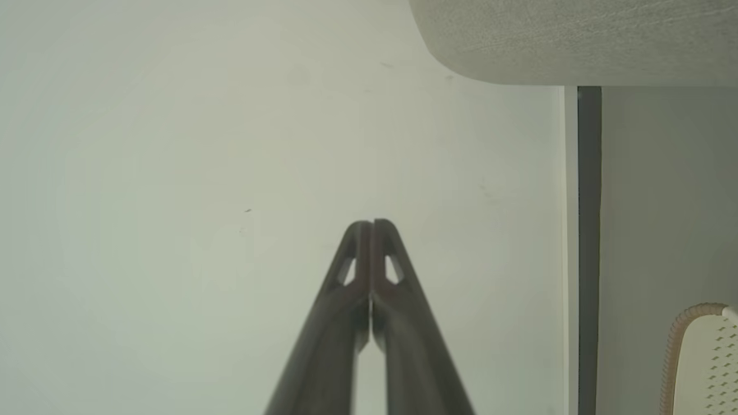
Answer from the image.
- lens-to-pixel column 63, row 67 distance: 51.5 cm.
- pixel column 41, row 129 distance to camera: 53.2 cm.
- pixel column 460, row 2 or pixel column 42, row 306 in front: Pixel column 460, row 2.
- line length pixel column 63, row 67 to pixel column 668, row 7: 63.6 cm.
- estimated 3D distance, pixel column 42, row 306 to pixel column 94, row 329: 7.7 cm.
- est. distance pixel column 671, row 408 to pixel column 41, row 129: 83.1 cm.
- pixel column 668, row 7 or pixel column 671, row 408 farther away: Pixel column 671, row 408.
